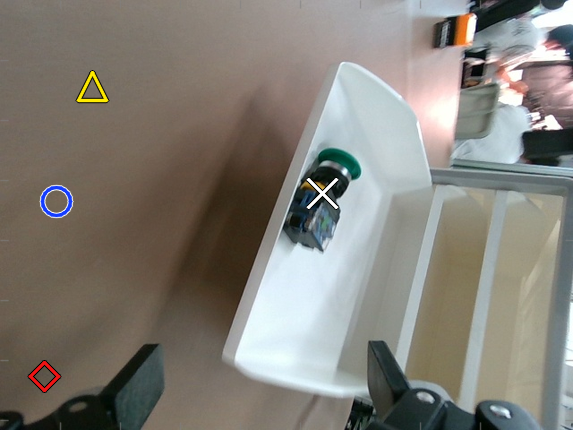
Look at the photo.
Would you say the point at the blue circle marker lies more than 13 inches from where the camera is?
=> no
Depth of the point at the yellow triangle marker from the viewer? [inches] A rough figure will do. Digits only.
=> 8
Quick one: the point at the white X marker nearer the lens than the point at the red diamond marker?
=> no
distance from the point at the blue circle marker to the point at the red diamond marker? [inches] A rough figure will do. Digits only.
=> 4
